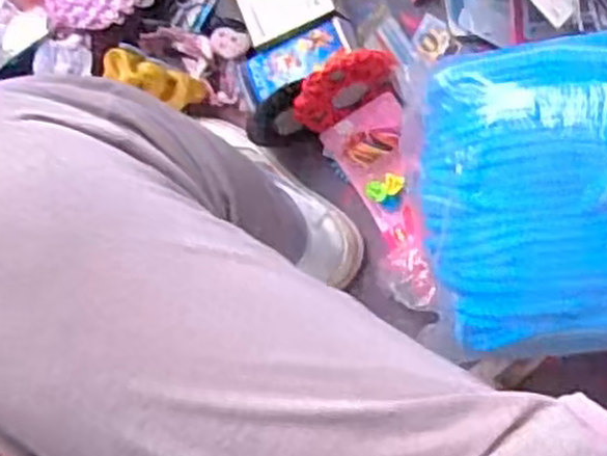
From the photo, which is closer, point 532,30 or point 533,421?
point 533,421

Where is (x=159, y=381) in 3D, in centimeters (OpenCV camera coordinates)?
(-5.1, 5.6, 31.6)

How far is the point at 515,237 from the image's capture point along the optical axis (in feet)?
1.743

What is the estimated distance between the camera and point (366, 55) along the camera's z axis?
0.678 meters

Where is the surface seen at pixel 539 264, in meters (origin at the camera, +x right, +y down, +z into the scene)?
(0.159, 0.025, 0.531)

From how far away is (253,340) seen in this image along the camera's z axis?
32.6cm

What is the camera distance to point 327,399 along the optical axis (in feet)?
1.066

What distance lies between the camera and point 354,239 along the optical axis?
2.434ft

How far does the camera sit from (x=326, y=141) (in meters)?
0.735

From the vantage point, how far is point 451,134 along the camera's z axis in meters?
0.553

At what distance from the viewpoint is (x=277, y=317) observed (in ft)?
1.099

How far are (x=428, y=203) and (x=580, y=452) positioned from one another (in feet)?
0.841

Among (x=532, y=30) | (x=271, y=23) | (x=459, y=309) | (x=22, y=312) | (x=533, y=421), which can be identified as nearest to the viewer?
(x=22, y=312)

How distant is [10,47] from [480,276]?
0.508 m

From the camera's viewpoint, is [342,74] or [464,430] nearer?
[464,430]

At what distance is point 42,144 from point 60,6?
48.5 centimetres

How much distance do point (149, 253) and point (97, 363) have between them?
0.145 feet

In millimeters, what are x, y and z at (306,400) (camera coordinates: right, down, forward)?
(2, 67, 323)

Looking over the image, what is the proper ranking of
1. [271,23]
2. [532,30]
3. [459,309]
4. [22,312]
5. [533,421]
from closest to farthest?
[22,312]
[533,421]
[459,309]
[532,30]
[271,23]

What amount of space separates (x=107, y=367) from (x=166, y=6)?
0.533 metres

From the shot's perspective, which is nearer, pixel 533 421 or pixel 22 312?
pixel 22 312

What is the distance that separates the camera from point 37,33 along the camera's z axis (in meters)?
0.809

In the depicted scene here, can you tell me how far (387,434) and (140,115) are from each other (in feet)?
0.619
